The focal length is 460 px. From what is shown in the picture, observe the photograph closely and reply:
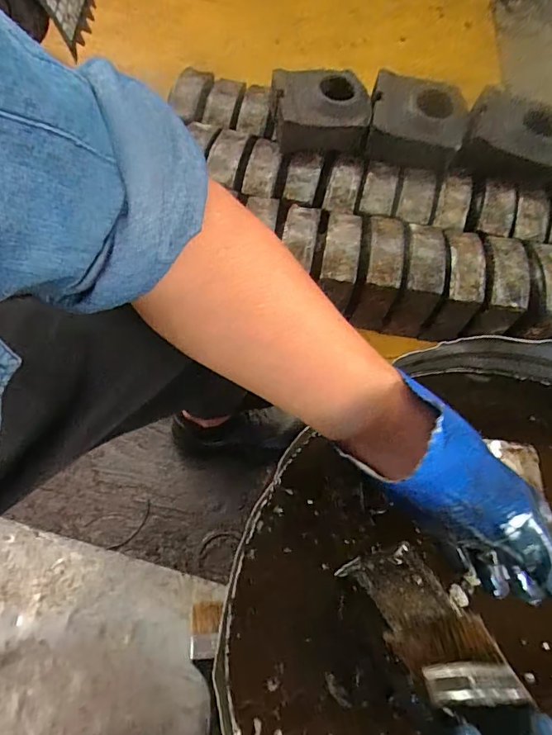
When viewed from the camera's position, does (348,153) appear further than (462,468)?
Yes

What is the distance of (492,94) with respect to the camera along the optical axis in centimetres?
91.2

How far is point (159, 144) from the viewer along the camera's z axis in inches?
9.11

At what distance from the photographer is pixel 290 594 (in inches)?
17.98

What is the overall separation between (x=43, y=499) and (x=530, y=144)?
1.10 meters

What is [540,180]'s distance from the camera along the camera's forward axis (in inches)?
35.30

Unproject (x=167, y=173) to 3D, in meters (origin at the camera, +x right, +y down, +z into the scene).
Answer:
(-0.055, -0.098, 0.233)

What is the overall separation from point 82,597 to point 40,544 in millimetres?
108

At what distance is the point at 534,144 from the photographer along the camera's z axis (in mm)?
886

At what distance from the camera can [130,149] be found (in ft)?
0.73

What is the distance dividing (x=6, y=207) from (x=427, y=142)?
0.90 meters

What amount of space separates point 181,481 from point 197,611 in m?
0.20

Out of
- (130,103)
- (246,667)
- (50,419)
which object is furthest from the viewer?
(246,667)

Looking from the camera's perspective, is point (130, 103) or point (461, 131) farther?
point (461, 131)

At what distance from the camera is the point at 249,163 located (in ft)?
3.01

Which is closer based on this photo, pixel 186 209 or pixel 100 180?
pixel 100 180

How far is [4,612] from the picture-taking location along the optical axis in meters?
0.70

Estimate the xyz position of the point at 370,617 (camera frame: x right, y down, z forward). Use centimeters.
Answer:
(9.1, 24.0, 44.3)

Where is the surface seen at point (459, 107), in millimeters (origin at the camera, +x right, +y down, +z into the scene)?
(353, -502, 891)

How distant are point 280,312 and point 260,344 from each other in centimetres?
2.3

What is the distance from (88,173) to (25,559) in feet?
2.37

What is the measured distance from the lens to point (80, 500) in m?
0.78

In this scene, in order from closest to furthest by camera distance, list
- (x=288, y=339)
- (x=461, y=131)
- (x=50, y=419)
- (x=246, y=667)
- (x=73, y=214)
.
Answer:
(x=73, y=214) < (x=288, y=339) < (x=50, y=419) < (x=246, y=667) < (x=461, y=131)
